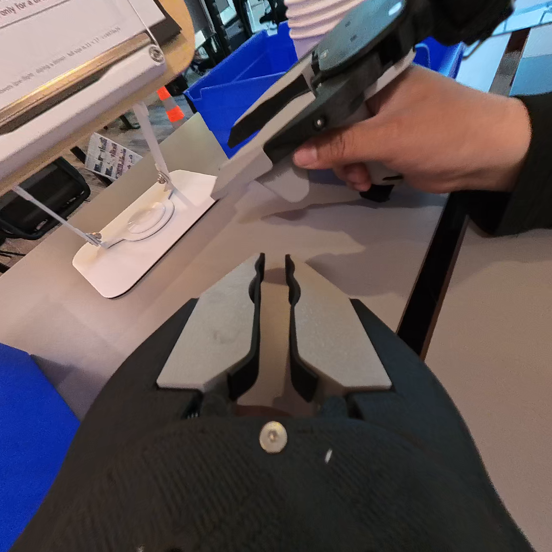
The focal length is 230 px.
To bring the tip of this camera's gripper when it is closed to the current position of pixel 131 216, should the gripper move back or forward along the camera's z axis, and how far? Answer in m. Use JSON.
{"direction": "forward", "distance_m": 0.198}

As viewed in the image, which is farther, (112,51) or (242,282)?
(112,51)

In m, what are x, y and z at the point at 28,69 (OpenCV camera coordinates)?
(-0.192, -0.160, 0.180)

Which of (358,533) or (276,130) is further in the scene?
(276,130)

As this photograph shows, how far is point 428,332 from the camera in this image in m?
0.158

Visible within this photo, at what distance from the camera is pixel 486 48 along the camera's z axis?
33.9 centimetres

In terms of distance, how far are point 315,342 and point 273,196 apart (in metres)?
0.250

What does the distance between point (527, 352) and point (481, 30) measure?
0.587 ft

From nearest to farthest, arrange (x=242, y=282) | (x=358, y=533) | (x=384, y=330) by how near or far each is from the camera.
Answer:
(x=358, y=533) < (x=384, y=330) < (x=242, y=282)

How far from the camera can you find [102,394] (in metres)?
0.062

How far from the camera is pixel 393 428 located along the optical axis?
55 mm

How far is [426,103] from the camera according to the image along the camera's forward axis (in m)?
0.134

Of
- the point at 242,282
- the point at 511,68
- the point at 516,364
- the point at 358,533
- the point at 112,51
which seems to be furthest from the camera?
the point at 511,68

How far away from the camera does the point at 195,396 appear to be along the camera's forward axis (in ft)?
0.202

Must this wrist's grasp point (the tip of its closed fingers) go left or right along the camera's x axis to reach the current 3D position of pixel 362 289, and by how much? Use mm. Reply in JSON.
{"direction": "right", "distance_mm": 71}

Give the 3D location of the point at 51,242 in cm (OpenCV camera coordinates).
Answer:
(-39.8, -6.0, 41.1)

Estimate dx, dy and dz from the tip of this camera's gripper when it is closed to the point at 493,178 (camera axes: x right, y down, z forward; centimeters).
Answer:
(14.5, -5.0, 0.2)

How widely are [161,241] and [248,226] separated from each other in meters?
0.123

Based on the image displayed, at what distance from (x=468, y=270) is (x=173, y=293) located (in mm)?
266

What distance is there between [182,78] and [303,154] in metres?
3.000

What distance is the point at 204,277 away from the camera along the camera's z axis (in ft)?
0.821

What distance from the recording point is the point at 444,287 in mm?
170

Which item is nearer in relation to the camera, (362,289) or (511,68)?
(362,289)

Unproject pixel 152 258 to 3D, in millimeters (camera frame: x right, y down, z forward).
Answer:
(-154, -22, 290)

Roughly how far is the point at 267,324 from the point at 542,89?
39.3 centimetres

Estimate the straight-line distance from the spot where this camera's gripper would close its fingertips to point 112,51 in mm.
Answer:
241

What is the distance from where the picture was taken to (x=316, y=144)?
151mm
